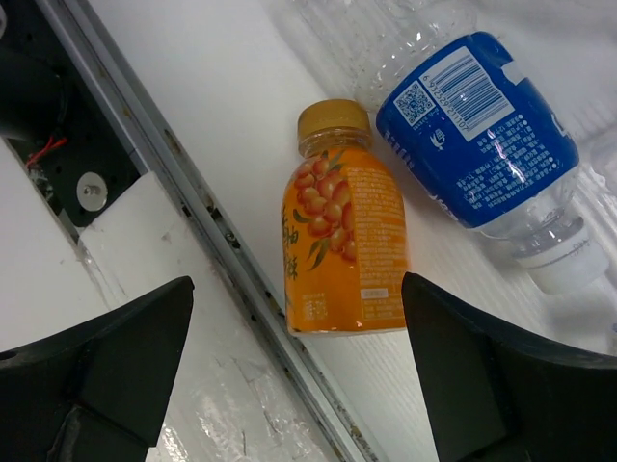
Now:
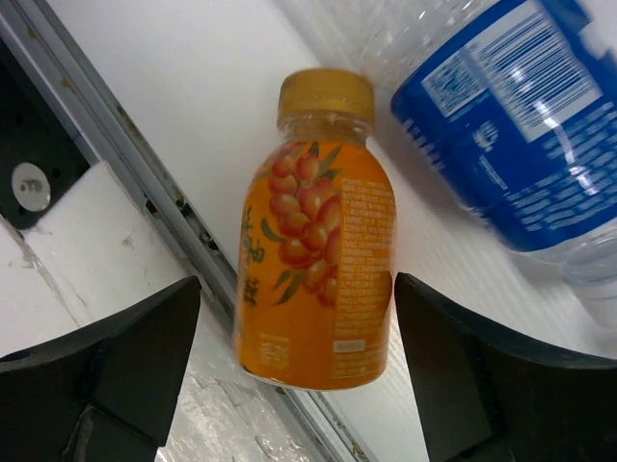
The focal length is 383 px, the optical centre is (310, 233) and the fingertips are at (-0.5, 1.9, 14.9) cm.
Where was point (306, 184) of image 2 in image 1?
[320, 177]
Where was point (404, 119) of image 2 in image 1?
[384, 132]
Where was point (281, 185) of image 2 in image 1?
[303, 182]
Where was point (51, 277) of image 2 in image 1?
[97, 270]
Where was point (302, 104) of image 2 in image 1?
[313, 127]
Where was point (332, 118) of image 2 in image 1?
[337, 133]
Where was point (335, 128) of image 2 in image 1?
[340, 140]
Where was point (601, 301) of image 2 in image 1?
[539, 268]
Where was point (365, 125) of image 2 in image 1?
[364, 135]
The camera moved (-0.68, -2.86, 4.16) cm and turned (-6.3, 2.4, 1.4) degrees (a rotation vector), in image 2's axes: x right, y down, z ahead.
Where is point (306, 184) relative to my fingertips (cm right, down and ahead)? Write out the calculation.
Match in image 1: (320, 177)
Lens distortion: small
Corrected for the turn = (320, 177) rotated by (6.3, -2.4, -1.4) degrees = (302, 133)
Shift in y = 133 - 184 = -51 px
Pixels from centre = 133 - 233 = -100 px
Depth = (focal length * move down - pixels from centre * move ahead) / shift = (383 * (-2.86) - (-100) * 4.16) / (-51) = (-1095.38 - (-416)) / (-51) = -679.38 / (-51) = 13.3 cm
Right of the camera = (x - centre x) * depth / focal length = (306 - 310) * 13.3 / 383 = -0.1 cm
Down from the camera = (y - centre y) * depth / focal length = (184 - 233) * 13.3 / 383 = -1.7 cm
From the fingertips = (right, down, depth) - fingertips = (-0.1, -1.7, 13.3) - (-0.5, 1.9, 14.9) = (0.4, -3.6, -1.6) cm
Between the fingers? no
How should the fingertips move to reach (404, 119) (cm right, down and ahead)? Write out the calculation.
Match in image 1: (384, 132)
Lens distortion: small
Corrected for the turn = (384, 132) rotated by (6.3, -2.4, -1.4) degrees = (367, 85)
Shift in x = 367 - 404 = -37 px
Pixels from centre = 367 - 310 = 57 px
Depth = (focal length * move right - pixels from centre * move ahead) / shift = (383 * (-0.68) - 57 * 4.16) / (-37) = (-260.44 - 237.12) / (-37) = -497.56 / (-37) = 13.4 cm
Right of the camera = (x - centre x) * depth / focal length = (404 - 310) * 13.4 / 383 = 3.3 cm
Down from the camera = (y - centre y) * depth / focal length = (119 - 233) * 13.4 / 383 = -4.0 cm
From the fingertips = (right, down, depth) - fingertips = (3.3, -4.0, 13.4) - (-0.5, 1.9, 14.9) = (3.8, -5.9, -1.5) cm
Between the fingers? no
